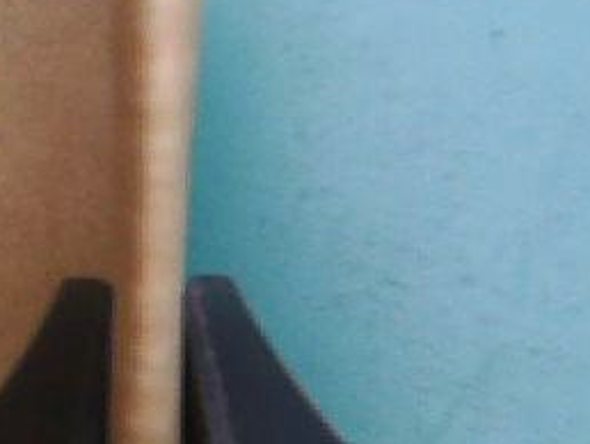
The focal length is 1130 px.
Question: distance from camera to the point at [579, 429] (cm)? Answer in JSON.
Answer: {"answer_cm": 33.0}

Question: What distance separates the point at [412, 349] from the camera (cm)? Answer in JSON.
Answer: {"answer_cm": 32.9}

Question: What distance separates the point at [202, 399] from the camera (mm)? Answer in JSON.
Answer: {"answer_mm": 96}

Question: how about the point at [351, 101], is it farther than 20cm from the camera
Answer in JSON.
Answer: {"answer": true}

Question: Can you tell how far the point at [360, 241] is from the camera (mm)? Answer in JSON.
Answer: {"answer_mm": 329}

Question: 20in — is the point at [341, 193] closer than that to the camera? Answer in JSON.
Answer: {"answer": true}

